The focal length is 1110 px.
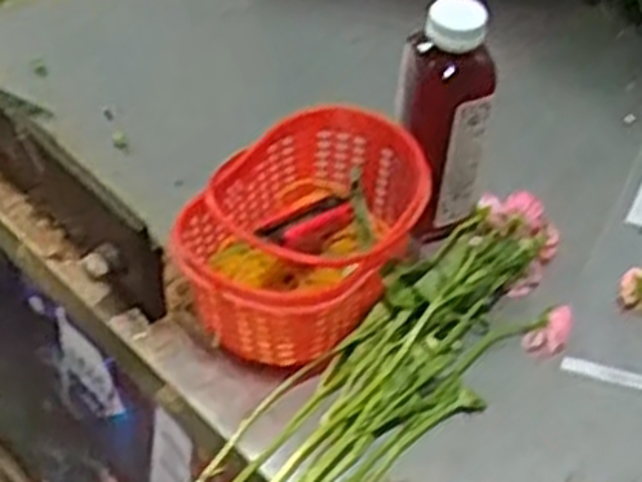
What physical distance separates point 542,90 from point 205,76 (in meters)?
0.351

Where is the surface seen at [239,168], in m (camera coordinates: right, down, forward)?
(-0.062, -0.055, 0.851)

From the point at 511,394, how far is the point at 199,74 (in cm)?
48.7

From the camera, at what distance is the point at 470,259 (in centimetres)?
84.8

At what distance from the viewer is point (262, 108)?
1.084 m

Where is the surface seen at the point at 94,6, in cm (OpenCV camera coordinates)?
(-22.8, -23.6, 114.4)

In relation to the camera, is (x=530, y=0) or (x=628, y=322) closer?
(x=628, y=322)

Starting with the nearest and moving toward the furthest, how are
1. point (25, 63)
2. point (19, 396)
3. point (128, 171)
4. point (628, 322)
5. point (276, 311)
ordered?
point (276, 311)
point (628, 322)
point (128, 171)
point (25, 63)
point (19, 396)

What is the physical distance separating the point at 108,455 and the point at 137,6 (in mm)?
472

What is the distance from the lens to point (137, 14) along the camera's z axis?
1.145m

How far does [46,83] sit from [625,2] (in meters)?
0.621

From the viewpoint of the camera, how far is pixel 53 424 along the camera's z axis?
1.274m

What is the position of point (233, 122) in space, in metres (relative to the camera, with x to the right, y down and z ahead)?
(-0.083, -0.113, 1.068)

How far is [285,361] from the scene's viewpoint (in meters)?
0.791

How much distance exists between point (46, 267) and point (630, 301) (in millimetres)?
462

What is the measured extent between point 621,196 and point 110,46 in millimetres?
519

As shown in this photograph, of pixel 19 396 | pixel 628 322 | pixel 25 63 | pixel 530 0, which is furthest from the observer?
pixel 19 396

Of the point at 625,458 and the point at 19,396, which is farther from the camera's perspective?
the point at 19,396

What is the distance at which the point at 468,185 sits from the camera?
0.894 metres

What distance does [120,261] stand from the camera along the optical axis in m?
0.804

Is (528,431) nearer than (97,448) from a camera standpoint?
Yes

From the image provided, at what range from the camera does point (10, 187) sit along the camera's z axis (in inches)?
36.67

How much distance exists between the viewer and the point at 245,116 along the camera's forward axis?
107.3 centimetres
